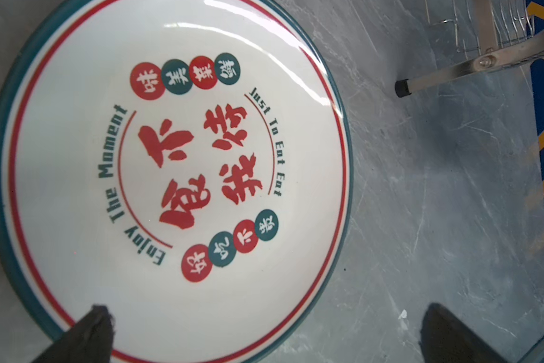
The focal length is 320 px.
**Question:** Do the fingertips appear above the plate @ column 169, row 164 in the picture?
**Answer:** no

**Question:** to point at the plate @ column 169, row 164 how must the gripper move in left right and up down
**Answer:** 5.3 centimetres to the left; 0.4 centimetres up

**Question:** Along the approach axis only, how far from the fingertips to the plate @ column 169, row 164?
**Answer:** 8.0 centimetres

